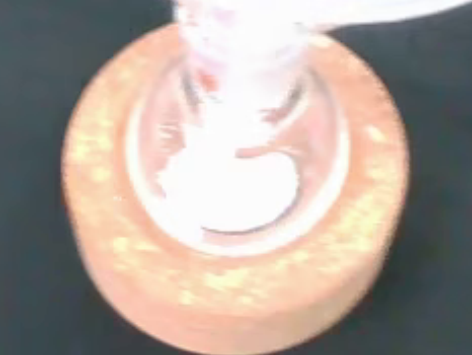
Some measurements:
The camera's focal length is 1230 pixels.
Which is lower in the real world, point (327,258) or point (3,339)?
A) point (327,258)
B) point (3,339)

B

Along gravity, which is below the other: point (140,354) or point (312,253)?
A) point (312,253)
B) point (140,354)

B

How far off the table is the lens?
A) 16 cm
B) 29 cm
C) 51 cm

B

